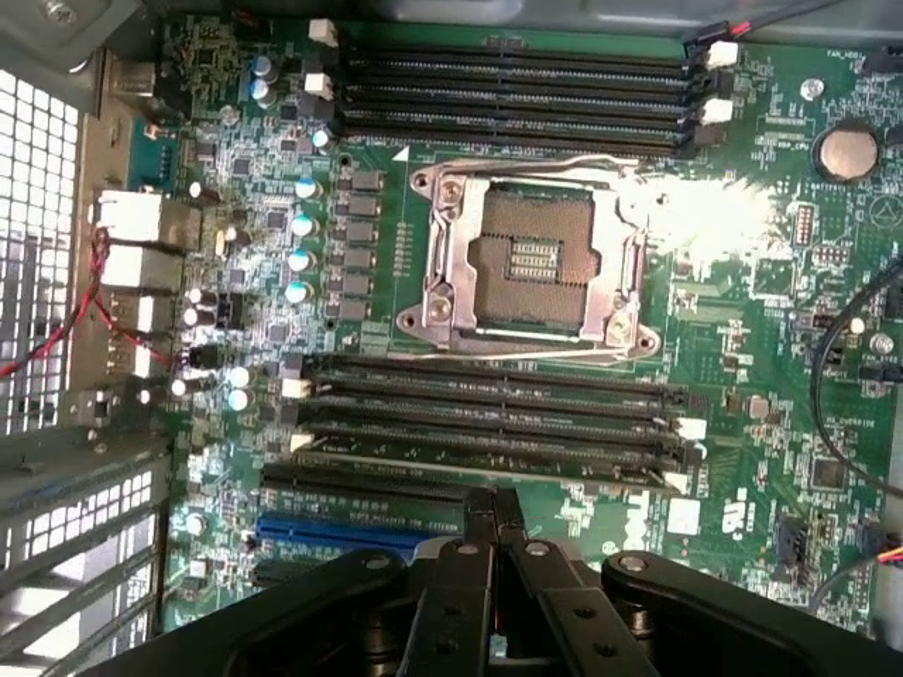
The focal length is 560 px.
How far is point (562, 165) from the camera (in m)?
0.215
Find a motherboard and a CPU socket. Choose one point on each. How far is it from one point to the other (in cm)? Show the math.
Motherboard: pixel (762, 326), depth: about 21.1 cm
CPU socket: pixel (543, 270), depth: about 21.7 cm
Difference in the image plane: about 8.6 cm
Depth difference = 21.7 - 21.1 = 0.6 cm
Distance = sqrt(difference in the image plane^2 + depth difference^2) = sqrt(8.6^2 + 0.6^2) = 8.6 cm
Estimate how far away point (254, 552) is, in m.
0.230
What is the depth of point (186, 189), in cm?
22.8
